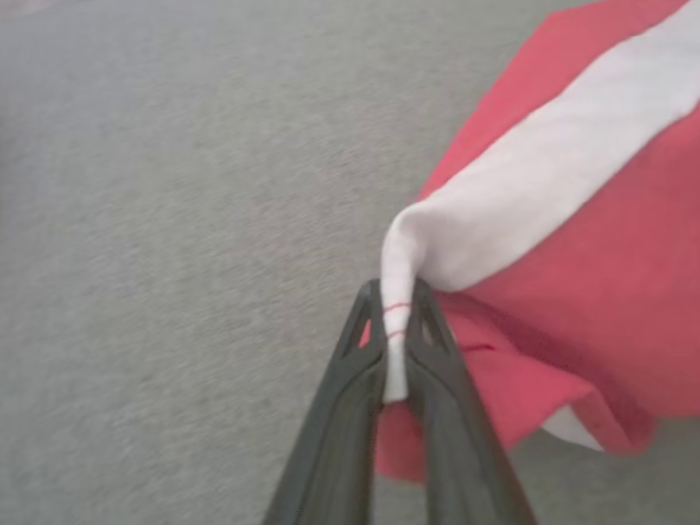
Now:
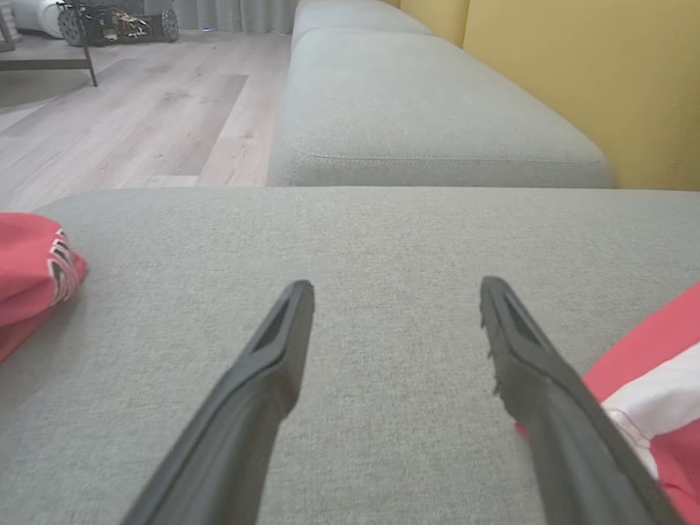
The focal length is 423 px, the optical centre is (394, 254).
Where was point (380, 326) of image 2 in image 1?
[366, 117]
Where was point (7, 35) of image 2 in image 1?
out of view
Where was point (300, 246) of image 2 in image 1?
[241, 39]
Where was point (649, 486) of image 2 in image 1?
on the gripper
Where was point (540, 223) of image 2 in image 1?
out of view
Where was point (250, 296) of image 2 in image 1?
[191, 109]
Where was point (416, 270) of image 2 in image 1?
[397, 44]
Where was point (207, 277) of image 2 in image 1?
[130, 97]
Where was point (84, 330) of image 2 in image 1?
out of view
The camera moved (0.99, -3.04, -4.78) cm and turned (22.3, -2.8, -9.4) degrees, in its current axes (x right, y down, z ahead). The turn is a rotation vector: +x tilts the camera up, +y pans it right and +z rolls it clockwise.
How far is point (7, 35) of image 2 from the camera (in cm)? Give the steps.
Same point in image 1: out of view, so can't triangulate
Depth by eye ≈ 232.0 cm
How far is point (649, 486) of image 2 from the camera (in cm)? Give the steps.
Same point in image 1: it moves with the camera, so can't triangulate
Depth by eye ≈ 5.7 cm
